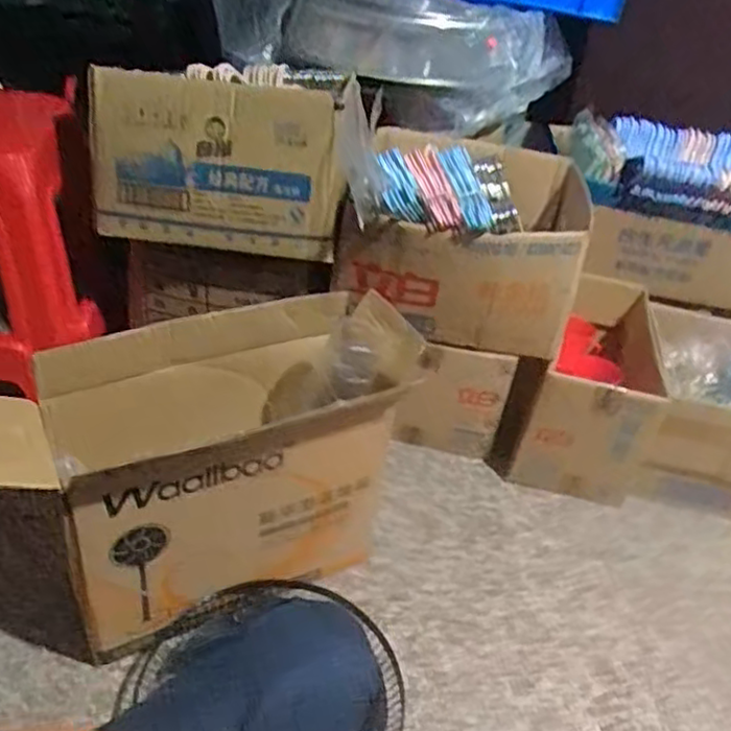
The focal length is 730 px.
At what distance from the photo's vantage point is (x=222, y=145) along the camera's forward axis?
105.2cm

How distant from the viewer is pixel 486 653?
1.044 meters

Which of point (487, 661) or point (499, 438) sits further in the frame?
point (499, 438)

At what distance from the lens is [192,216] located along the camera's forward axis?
42.42 inches

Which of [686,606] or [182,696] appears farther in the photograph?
[686,606]

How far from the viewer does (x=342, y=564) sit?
1.071 m

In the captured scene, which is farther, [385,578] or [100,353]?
[385,578]

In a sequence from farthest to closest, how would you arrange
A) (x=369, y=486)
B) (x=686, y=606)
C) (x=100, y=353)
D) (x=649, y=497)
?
(x=649, y=497) → (x=686, y=606) → (x=369, y=486) → (x=100, y=353)

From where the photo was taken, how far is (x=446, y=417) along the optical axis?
50.90 inches

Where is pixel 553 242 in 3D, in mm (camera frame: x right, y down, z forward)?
(277, -181, 1070)

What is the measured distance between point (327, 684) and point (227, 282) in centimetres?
79.4

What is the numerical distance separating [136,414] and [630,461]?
813 millimetres

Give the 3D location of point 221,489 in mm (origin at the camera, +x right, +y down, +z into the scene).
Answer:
(-172, 148, 872)

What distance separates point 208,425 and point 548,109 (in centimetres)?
110.1

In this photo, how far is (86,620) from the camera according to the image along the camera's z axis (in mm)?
894

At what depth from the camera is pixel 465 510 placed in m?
1.247

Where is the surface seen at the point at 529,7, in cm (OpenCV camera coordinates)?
(28.3, -61.6, 125.3)

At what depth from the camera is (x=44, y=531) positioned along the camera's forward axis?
3.546ft

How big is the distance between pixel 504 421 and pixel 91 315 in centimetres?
74.0

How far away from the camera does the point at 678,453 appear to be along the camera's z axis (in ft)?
4.023

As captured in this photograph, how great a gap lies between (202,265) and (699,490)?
92.1 centimetres

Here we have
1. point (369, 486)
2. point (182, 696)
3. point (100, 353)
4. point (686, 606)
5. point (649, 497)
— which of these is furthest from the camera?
point (649, 497)

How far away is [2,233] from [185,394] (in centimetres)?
40.9
